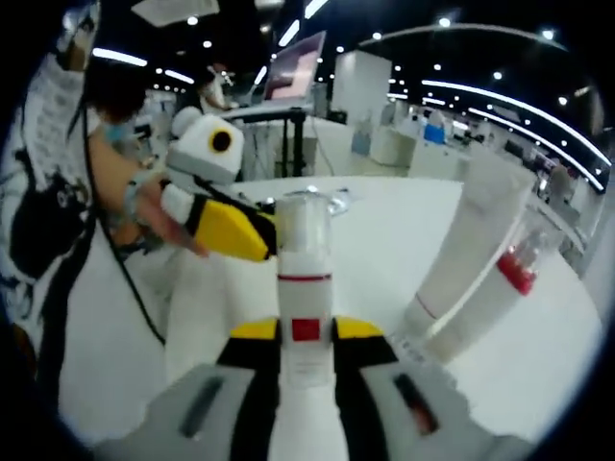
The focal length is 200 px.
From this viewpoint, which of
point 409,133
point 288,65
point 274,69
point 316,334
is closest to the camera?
point 316,334

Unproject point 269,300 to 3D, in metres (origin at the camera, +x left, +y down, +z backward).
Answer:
(0.042, 0.078, -0.208)

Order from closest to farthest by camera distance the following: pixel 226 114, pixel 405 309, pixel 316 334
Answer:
pixel 316 334 → pixel 405 309 → pixel 226 114

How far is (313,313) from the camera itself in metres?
0.103

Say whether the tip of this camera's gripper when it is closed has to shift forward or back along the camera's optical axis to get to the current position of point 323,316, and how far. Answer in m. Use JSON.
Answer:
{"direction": "back", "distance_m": 0.023}

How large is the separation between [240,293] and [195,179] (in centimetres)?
13.3

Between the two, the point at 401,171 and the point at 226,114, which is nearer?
the point at 226,114

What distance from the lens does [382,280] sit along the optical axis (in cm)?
24.0

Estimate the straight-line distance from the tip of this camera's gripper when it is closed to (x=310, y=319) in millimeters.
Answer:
28

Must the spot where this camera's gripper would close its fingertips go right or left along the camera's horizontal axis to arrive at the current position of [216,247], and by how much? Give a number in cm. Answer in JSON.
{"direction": "left", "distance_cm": 6.4}

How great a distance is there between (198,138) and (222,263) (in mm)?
160

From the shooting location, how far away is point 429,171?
7.482 ft

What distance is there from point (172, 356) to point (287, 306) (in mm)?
148

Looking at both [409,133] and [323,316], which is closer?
[323,316]

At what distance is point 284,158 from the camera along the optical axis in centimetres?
167.3

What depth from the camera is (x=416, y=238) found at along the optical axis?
0.321 m

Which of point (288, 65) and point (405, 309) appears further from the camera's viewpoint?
point (288, 65)

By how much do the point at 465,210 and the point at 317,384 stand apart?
158mm

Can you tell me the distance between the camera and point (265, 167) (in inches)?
66.86

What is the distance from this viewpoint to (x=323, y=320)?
4.10 inches

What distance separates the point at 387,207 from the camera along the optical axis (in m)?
0.410

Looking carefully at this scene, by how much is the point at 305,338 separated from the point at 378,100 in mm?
4302

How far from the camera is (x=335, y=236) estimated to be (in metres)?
0.313

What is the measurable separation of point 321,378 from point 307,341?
26mm

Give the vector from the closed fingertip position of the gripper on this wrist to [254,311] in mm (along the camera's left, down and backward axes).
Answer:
(68, 31, -65)

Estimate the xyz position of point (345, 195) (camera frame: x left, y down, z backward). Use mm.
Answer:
(-84, -76, -442)

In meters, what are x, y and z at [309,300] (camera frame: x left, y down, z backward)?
(-0.001, 0.038, -0.103)
